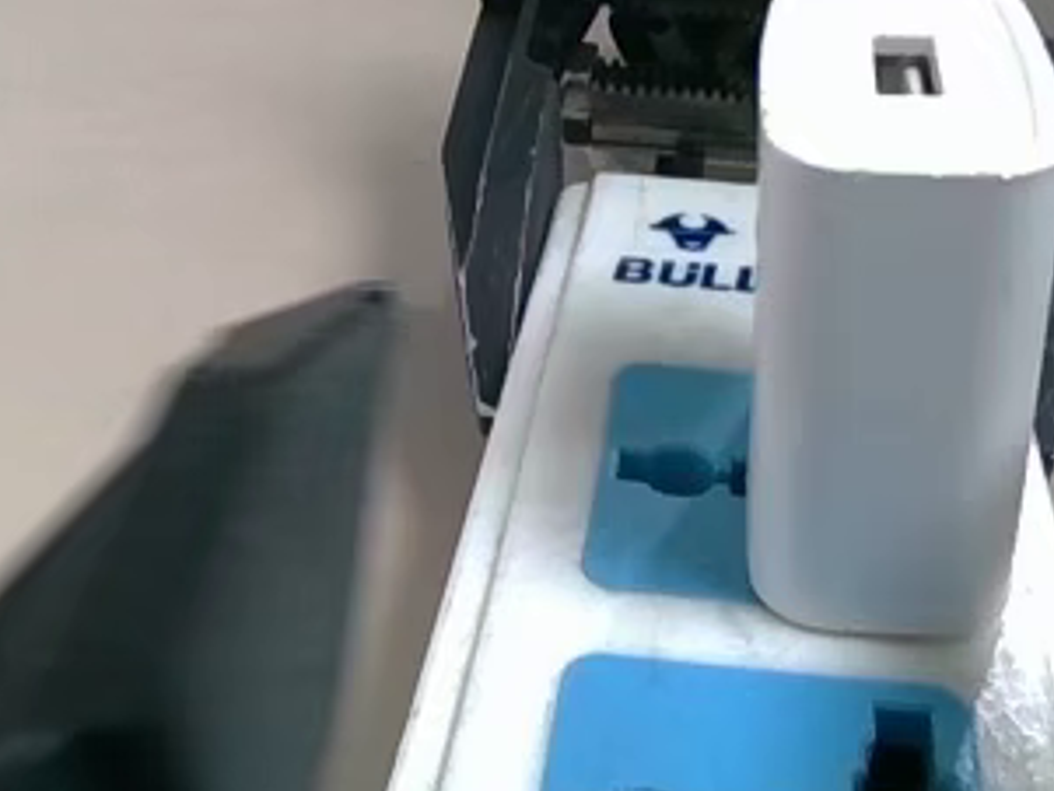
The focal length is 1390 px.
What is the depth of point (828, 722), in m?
0.110
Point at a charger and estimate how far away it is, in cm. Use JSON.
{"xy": [905, 306], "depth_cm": 10.4}
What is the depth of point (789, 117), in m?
0.106
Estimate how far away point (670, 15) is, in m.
0.216
